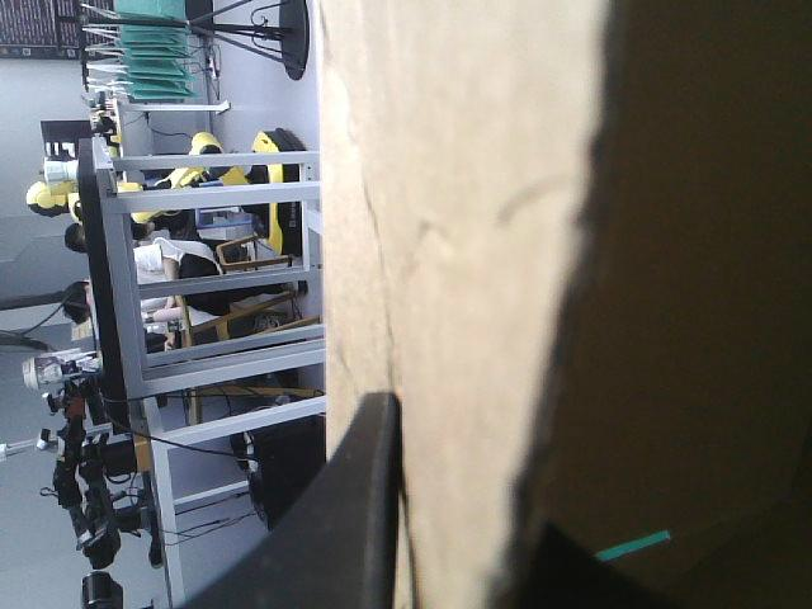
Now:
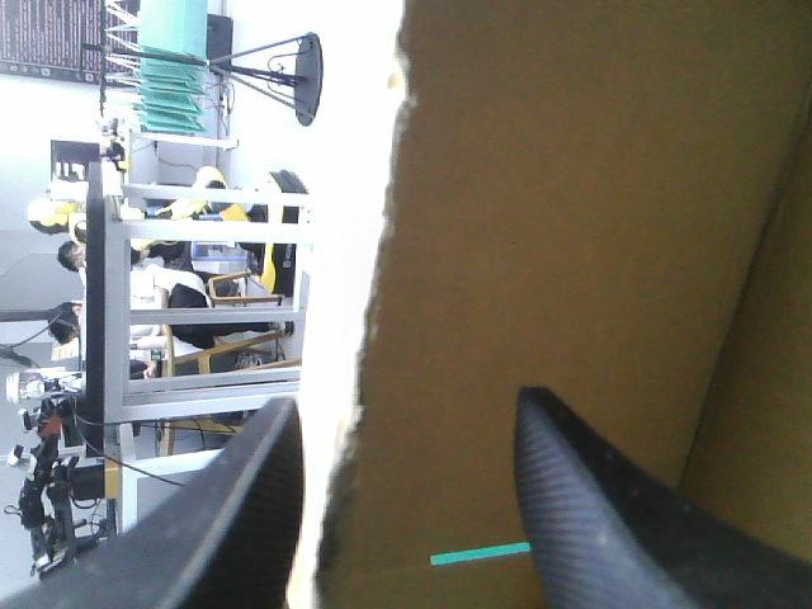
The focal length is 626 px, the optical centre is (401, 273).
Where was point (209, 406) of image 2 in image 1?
[232, 372]
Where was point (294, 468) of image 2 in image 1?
on the gripper
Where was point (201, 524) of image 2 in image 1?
on the gripper
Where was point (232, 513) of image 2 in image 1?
on the gripper
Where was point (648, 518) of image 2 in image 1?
on the gripper
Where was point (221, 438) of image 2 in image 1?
[248, 401]
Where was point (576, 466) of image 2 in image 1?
on the gripper
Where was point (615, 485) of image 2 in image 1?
on the gripper
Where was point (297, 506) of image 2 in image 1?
on the gripper
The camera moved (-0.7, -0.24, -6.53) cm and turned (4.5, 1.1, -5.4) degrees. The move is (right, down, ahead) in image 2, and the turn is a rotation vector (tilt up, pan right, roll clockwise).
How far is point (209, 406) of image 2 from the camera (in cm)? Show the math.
Match in image 1: (232, 372)
Lens distortion: small
Corrected for the turn = (232, 372) rotated by (-4.5, -1.1, 5.4) degrees = (205, 406)
Parallax in x = 205 − 209 = -4 px, too small to triangulate
Estimated depth ≈ 245.0 cm
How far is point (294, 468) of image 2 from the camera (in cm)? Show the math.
Match in image 1: it moves with the camera, so can't triangulate
Estimated depth ≈ 11.0 cm
